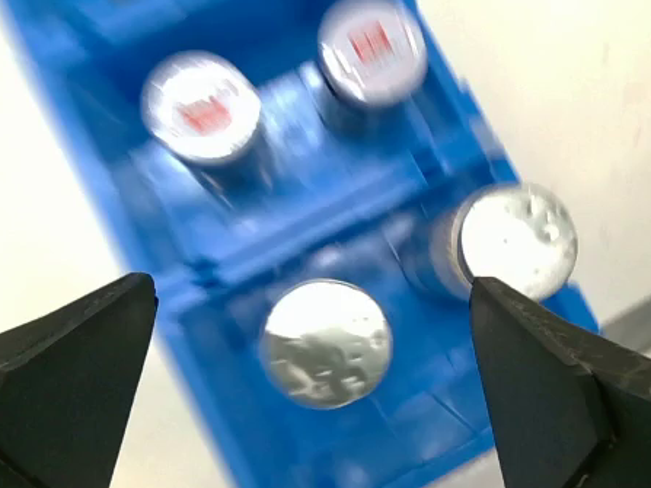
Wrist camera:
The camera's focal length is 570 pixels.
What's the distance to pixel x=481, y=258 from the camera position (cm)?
26.8

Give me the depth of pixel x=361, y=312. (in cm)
26.2

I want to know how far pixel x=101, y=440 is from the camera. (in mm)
120

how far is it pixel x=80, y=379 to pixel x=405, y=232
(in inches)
12.8

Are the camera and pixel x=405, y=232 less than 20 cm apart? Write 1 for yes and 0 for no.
0

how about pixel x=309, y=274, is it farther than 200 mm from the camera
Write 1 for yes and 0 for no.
1

